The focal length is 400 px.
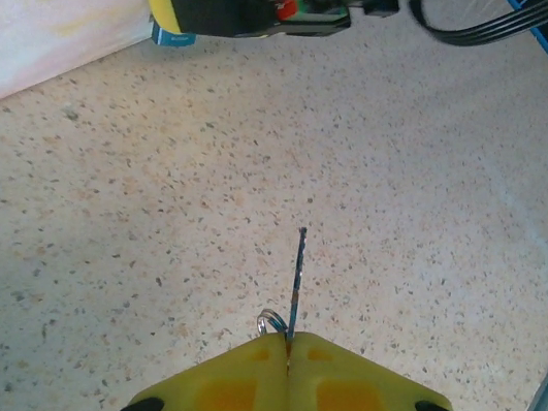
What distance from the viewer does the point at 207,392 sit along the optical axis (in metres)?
0.07

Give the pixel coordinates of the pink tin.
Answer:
(36,24)

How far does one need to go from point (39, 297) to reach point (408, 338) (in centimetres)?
19.4

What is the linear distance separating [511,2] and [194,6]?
656mm

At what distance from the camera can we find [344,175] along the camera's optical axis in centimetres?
27.0

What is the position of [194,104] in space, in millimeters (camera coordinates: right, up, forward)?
(-46, 59, 237)

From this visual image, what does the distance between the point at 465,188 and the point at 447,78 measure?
0.428 ft

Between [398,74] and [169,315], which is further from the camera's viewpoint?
[398,74]

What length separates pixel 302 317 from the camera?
211 mm

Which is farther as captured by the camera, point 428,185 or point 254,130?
point 428,185

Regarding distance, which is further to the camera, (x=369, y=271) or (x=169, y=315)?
(x=369, y=271)

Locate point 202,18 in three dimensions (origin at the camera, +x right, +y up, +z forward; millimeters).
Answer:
(-30, 80, 171)

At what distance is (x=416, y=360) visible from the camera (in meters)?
0.23

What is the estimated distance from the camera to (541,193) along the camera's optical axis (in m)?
0.39

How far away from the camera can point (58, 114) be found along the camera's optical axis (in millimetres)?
196

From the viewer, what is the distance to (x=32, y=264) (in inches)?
6.47

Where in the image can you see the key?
(295, 277)

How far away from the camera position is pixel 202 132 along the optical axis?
231 millimetres

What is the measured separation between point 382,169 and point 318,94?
0.236 feet

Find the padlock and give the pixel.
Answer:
(171, 37)
